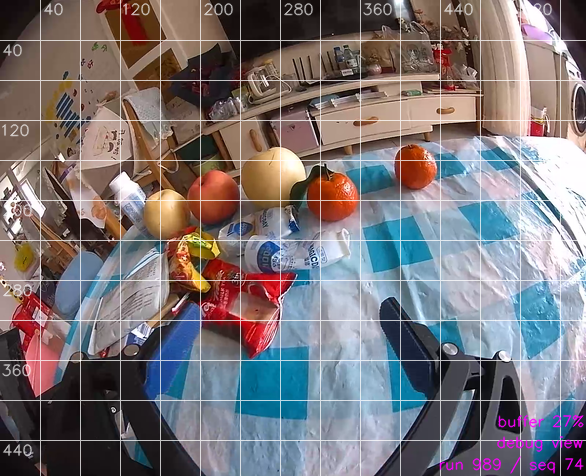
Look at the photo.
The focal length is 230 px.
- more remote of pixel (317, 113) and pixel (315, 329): pixel (317, 113)
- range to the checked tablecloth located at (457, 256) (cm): 15.4
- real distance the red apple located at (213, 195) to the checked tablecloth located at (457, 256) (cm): 28.7
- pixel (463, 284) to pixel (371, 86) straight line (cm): 129.5
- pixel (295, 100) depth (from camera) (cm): 105.8
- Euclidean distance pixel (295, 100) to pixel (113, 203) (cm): 134.9
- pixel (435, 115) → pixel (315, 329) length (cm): 143.7
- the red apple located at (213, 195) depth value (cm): 28.1
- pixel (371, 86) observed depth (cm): 100.2
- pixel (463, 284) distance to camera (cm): 13.6
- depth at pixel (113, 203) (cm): 118.3
